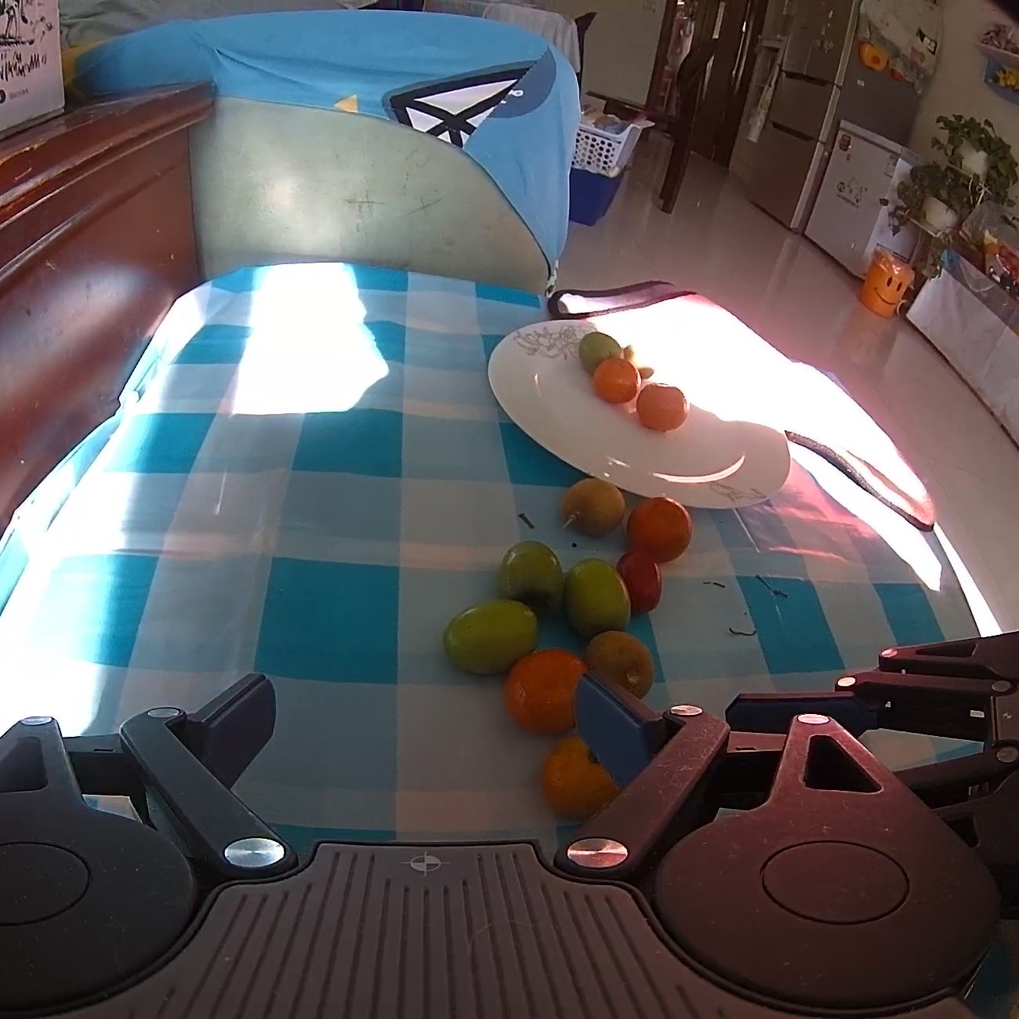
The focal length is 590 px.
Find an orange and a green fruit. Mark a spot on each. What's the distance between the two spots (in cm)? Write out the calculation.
Orange: at (542, 684), depth ≈ 19.8 cm
Green fruit: at (485, 638), depth ≈ 21.2 cm
Gap across the image ≈ 2.4 cm
Depth gap = 21.2 - 19.8 = 1.4 cm
Distance = sqrt(gap across the image^2 + depth gap^2) = sqrt(2.4^2 + 1.4^2) = 2.8 cm
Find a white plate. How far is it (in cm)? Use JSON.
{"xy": [711, 465], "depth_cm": 31.9}
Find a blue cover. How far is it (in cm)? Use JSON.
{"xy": [494, 90], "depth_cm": 34.5}
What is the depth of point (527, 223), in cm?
42.9
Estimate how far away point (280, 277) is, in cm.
43.9
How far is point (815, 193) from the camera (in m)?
2.126
